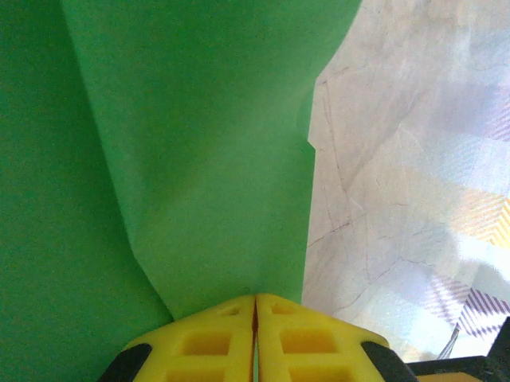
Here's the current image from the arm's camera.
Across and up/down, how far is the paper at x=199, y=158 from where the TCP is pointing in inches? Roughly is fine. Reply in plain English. I'd say 0 inches left and 2 inches up.
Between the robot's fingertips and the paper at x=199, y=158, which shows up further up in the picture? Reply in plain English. The paper at x=199, y=158 is further up in the picture.
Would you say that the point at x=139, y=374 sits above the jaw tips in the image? No.
